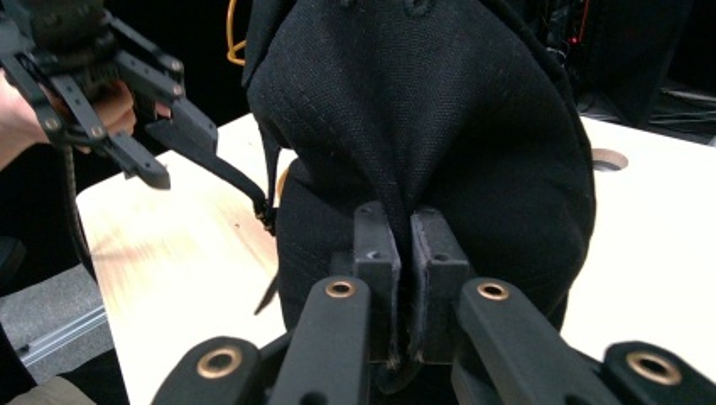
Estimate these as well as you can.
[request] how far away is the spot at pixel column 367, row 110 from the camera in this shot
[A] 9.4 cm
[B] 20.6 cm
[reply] [A]
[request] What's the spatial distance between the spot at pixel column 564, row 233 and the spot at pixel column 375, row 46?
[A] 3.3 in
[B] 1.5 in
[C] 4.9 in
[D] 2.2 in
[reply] [A]
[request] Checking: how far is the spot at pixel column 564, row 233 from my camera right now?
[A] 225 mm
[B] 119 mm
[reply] [B]
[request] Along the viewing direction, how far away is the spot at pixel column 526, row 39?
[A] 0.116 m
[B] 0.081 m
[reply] [A]
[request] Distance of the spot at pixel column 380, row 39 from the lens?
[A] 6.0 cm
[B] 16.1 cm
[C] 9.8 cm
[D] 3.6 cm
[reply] [C]
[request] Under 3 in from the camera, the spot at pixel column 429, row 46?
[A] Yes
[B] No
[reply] [B]
